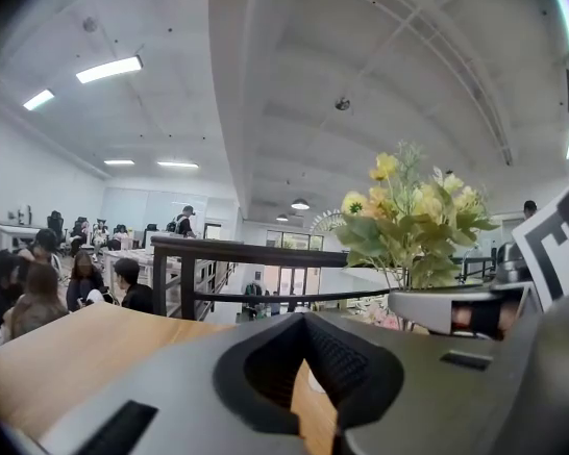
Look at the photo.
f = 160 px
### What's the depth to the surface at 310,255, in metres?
0.805 m, roughly.

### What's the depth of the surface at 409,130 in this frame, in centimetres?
Approximately 263.7 cm.

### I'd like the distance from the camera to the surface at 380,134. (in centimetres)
The surface at 380,134 sits about 304.5 cm away.

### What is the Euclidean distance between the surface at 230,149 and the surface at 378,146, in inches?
Looks like 140.4 in.

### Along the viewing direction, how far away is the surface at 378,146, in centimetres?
Depth: 343.5 cm.

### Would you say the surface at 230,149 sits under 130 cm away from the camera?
No

